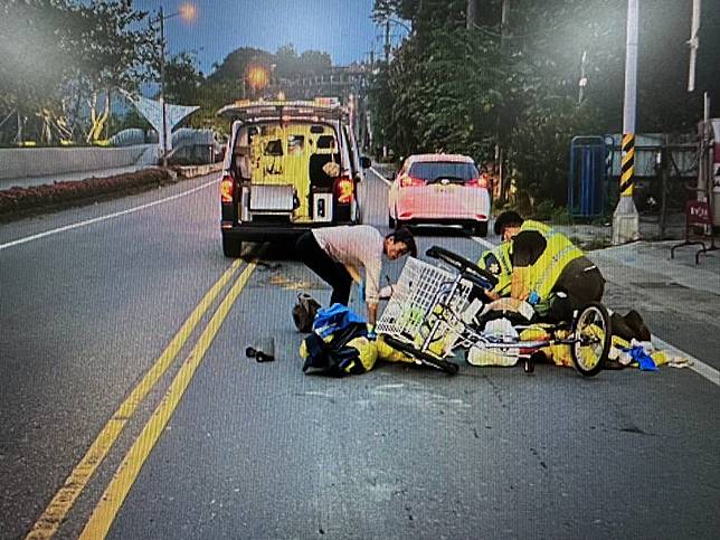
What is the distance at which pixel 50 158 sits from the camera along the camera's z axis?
43.4m

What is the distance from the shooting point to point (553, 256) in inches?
331

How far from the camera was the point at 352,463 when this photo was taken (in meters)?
5.60

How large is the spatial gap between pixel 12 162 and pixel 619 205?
2808cm

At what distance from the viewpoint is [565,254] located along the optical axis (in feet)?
27.7

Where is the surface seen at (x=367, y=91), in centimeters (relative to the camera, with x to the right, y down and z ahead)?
(46, -1133, 6625)

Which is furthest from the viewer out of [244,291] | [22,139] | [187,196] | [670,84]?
[22,139]

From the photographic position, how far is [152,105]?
208 ft

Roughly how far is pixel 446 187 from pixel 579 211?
438 cm

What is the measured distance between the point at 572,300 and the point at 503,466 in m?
2.88

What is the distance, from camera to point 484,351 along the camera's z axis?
7.90 meters

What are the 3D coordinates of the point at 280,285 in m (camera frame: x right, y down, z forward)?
(-0.95, 0.19, 12.41)

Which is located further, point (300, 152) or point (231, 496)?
point (300, 152)

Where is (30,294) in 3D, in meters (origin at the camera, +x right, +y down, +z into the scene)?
(-3.65, 0.27, 11.59)

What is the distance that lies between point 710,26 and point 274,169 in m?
8.55

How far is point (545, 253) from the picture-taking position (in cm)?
839

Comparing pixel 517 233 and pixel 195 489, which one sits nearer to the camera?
pixel 195 489

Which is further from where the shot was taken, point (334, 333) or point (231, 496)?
point (334, 333)

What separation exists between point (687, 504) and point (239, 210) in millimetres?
10541

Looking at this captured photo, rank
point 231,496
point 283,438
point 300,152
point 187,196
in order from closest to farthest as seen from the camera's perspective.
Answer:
point 231,496
point 283,438
point 300,152
point 187,196

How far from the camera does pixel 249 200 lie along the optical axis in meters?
14.9

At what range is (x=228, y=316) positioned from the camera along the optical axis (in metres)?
10.2

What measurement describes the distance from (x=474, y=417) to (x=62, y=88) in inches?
1903
